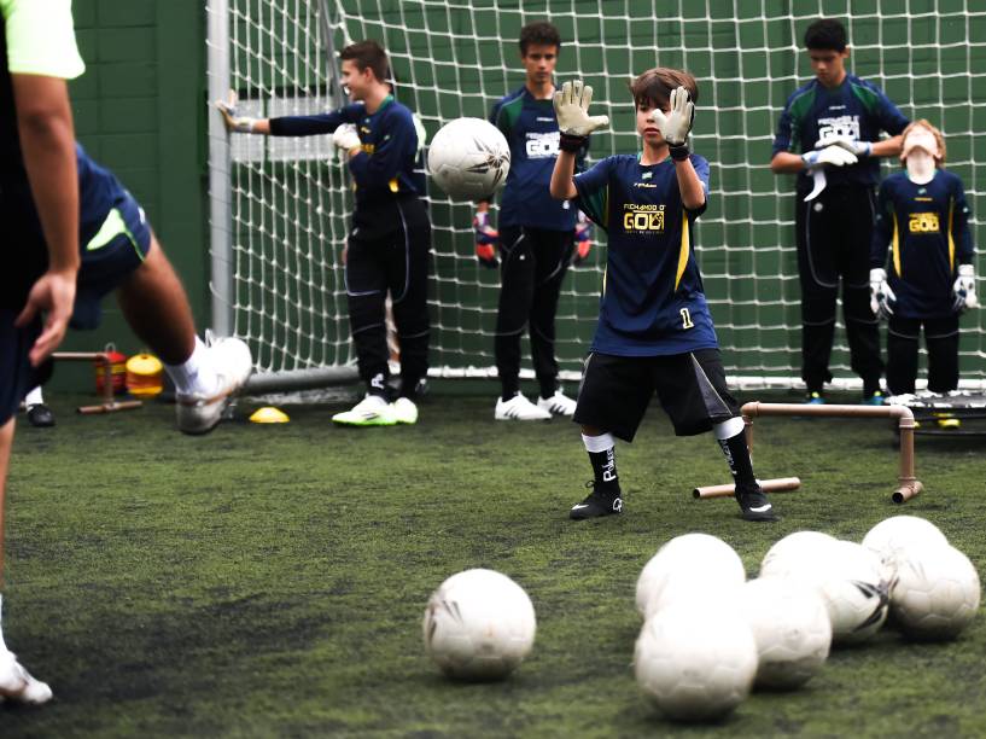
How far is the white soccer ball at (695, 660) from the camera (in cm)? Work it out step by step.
Edges: (633, 660), (758, 660)
True span ≈ 22.9 cm
Span in pixels = 758 - 633 = 125 px
Focal length ≈ 2880 px
Distance from the camera = focal length × true span / span in pixels = 2880 × 22.9 / 125 = 527.6 cm
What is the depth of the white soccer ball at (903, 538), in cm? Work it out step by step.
Edges: (863, 546), (937, 526)
True span ≈ 18.3 cm
Span in pixels = √((937 - 863)² + (546 - 526)²) = 77 px
Distance from the camera = focal length × true span / span in pixels = 2880 × 18.3 / 77 = 684.5 cm
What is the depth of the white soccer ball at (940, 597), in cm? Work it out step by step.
Edges: (936, 545), (936, 639)
True span ≈ 21.1 cm
Span in pixels = 639 - 545 = 94 px
Distance from the camera = focal length × true span / span in pixels = 2880 × 21.1 / 94 = 646.5 cm
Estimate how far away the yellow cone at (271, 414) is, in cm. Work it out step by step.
Edges: (248, 418), (289, 418)
True span ≈ 22.4 cm
Span in pixels = 289 - 248 = 41 px
Distance from the camera = focal length × true span / span in pixels = 2880 × 22.4 / 41 = 1573.5 cm
